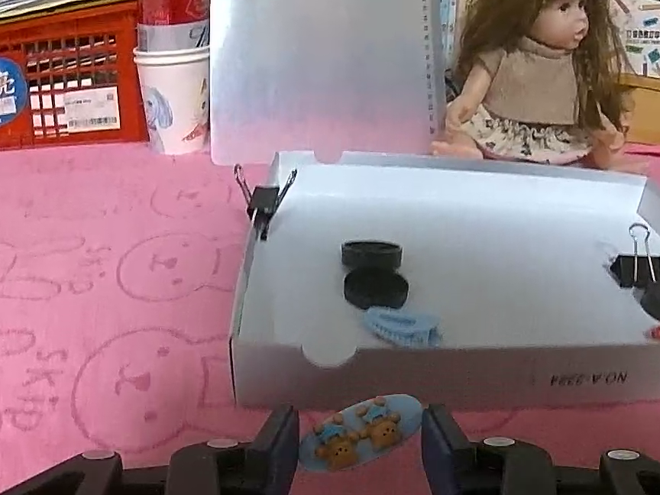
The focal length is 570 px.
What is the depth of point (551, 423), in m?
0.231
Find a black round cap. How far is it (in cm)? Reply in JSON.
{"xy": [368, 286], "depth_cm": 30.2}
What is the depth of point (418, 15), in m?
0.525
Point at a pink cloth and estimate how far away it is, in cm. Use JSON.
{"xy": [33, 311], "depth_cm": 27.5}
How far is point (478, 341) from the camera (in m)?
0.279
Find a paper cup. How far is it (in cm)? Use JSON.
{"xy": [173, 79], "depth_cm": 46.9}
